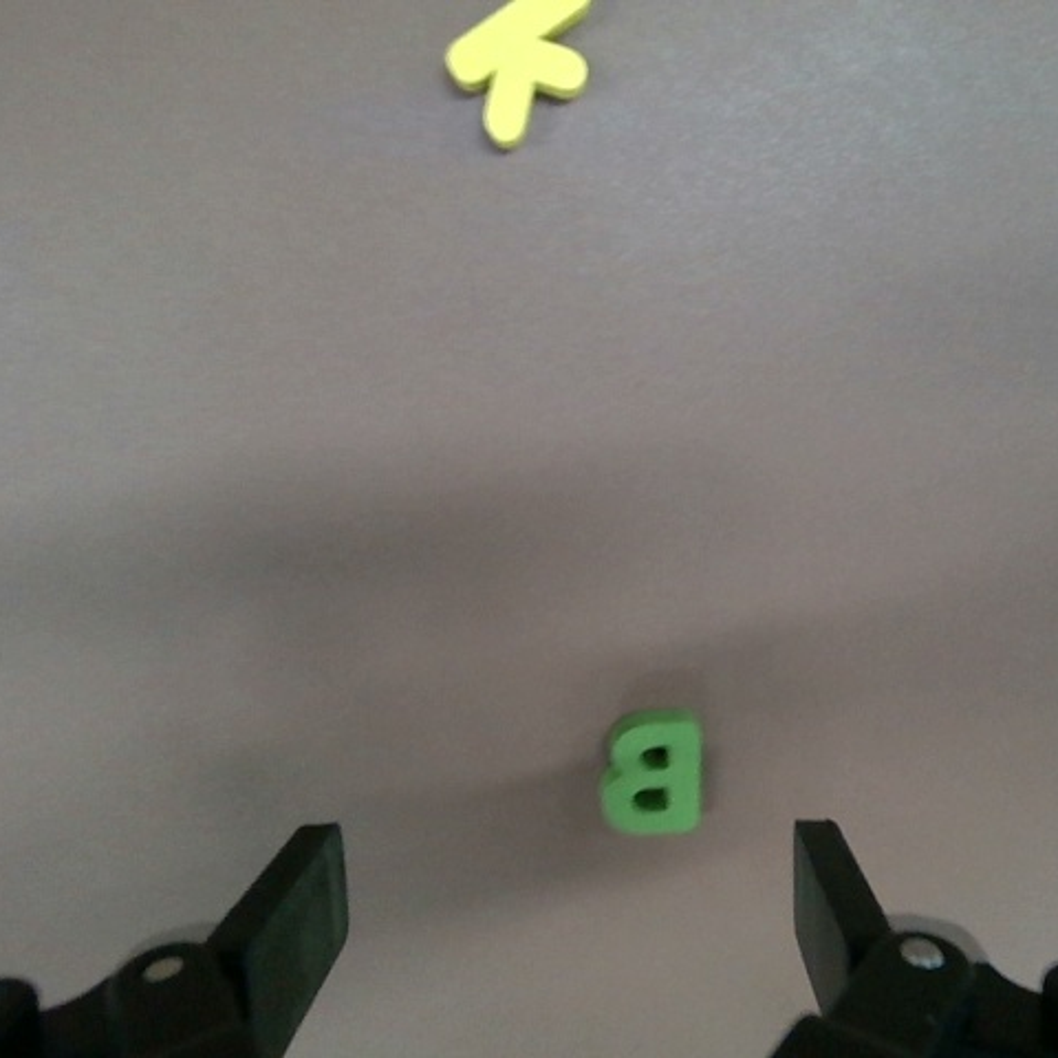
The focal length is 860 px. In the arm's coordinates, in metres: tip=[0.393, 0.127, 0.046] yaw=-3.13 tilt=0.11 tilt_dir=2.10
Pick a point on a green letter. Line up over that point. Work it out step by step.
Green letter: at (653, 776)
Spot straight below the gripper: (569, 721)
Gap right in the picture ≈ 0.021 m
Gap up in the picture ≈ -0.013 m
Picture right, in the arm's axes = (cos(yaw), sin(yaw)) = (cos(-3.13), sin(-3.13)) = (-1.000, -0.012)
Picture up, in the arm's axes = (-sin(yaw), cos(yaw)) = (0.012, -1.000)
Move = gap right · picture right + gap up · picture up = 0.021 · (-1.000, -0.012) + (-0.013) · (0.012, -1.000) = (-0.021, 0.013) m
New position = tip + move = (0.393, 0.127) + (-0.021, 0.013) = (0.372, 0.140) m
Distance to move = √((-0.021)² + 0.013²) = 0.025 m
Lined up to begin with (within 0.02 m)? 0.025 ≥ 0.02, so no
